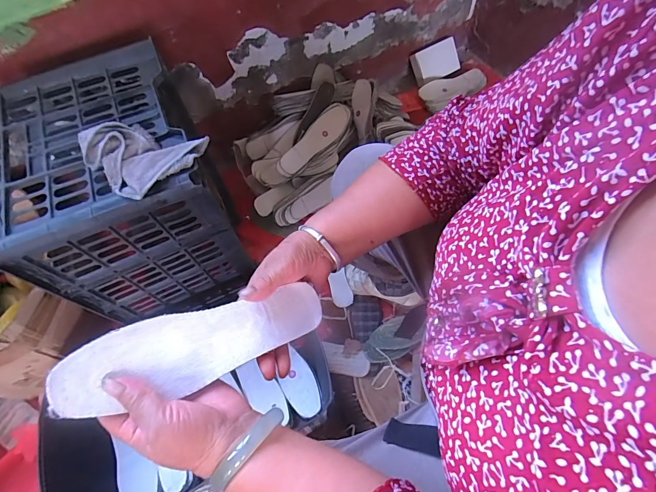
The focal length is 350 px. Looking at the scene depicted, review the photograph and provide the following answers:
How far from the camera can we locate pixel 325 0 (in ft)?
2.761

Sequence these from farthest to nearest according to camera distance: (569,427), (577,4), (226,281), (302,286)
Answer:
(577,4)
(226,281)
(302,286)
(569,427)

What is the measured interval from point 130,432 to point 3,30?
734 mm

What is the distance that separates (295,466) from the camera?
264 millimetres

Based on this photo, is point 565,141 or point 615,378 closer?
point 615,378

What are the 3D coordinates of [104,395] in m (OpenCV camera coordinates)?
(-0.177, 0.119, 0.278)

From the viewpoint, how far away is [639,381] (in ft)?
0.505

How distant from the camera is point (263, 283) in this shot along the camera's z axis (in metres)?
0.326

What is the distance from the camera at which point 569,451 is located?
0.580 feet

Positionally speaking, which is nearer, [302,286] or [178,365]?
[178,365]

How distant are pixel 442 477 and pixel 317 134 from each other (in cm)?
81.3

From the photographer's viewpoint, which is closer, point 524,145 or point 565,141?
point 565,141

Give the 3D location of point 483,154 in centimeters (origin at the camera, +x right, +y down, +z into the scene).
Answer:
(14.3, -8.4, 32.4)

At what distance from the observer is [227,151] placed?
1.049 meters

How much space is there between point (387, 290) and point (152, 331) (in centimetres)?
54.6

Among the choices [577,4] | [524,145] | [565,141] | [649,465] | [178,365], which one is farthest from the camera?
[577,4]

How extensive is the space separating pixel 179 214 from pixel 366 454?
400 millimetres

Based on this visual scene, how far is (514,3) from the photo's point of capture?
99.7 cm

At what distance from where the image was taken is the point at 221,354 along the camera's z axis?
1.041 ft

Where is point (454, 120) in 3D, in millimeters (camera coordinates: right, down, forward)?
(132, -131, 367)

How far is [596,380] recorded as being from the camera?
17.1 centimetres

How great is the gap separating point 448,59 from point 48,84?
1081 mm
